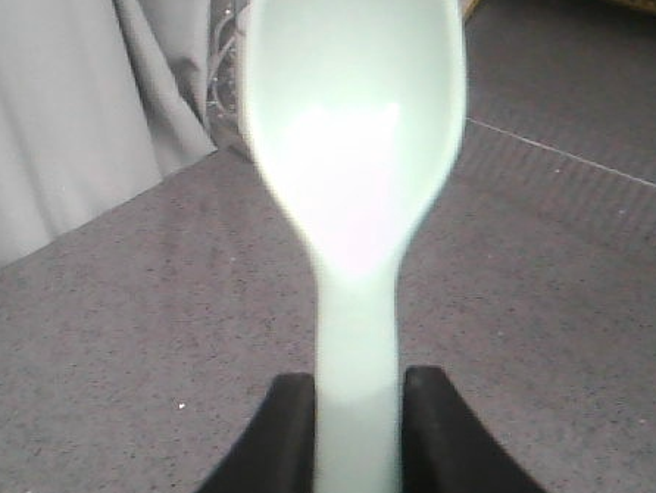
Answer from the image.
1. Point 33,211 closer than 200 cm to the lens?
yes
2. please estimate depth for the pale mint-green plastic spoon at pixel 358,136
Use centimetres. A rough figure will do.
Its depth is about 15 cm.
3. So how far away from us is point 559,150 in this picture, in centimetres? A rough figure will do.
Point 559,150 sits about 92 cm away.
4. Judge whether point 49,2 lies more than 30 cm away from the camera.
yes
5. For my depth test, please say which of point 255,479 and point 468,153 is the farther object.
Point 468,153, I'd say.
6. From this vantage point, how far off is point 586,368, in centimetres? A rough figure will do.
Around 63 cm.
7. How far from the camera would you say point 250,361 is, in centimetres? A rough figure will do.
65 cm from the camera.
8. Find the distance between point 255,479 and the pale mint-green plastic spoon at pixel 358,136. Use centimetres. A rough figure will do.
8 cm or so.
